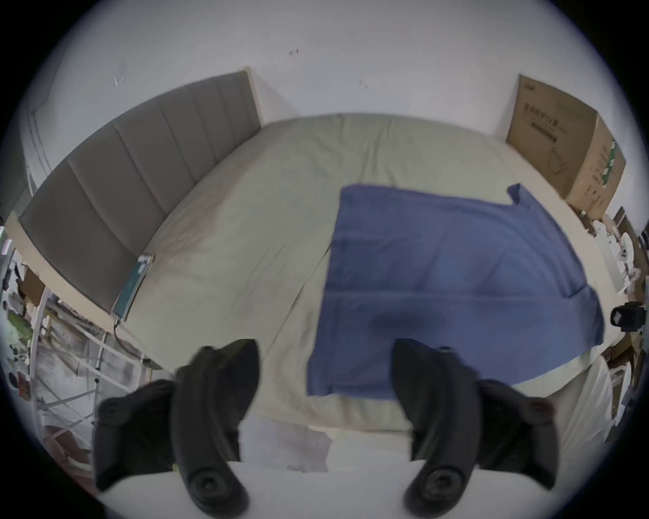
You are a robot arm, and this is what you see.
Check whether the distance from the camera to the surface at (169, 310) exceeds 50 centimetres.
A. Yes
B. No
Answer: B. No
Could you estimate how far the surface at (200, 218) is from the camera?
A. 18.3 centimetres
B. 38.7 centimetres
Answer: B. 38.7 centimetres
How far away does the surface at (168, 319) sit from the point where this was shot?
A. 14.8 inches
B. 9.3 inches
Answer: B. 9.3 inches
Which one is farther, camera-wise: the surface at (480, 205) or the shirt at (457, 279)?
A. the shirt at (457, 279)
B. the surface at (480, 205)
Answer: B. the surface at (480, 205)
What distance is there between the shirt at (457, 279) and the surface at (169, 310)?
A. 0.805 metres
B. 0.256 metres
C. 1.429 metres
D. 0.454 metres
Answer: D. 0.454 metres
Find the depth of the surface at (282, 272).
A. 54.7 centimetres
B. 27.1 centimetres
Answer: B. 27.1 centimetres
